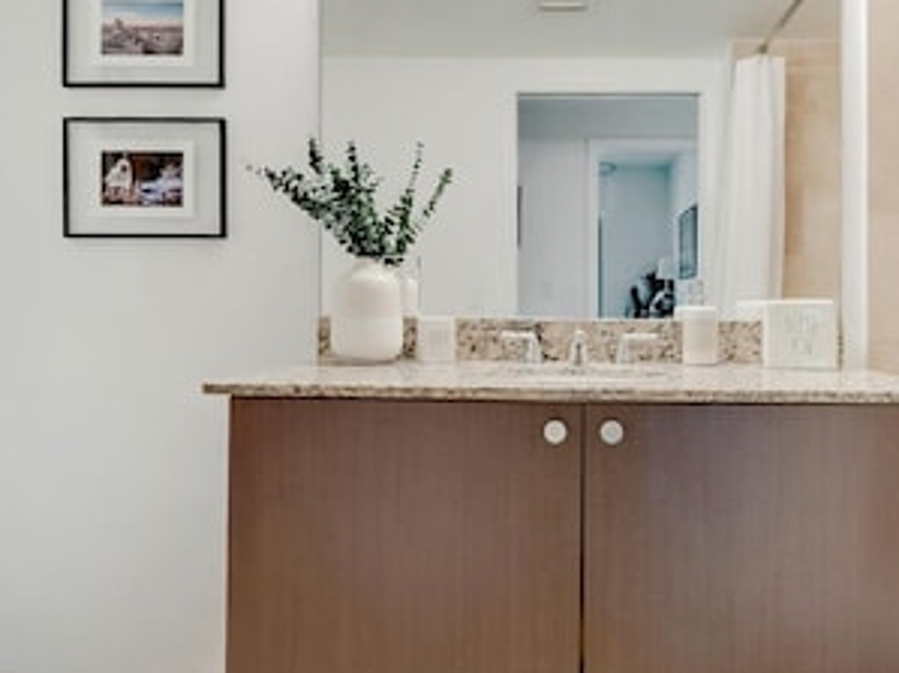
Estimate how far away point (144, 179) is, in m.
2.496
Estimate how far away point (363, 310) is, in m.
2.293
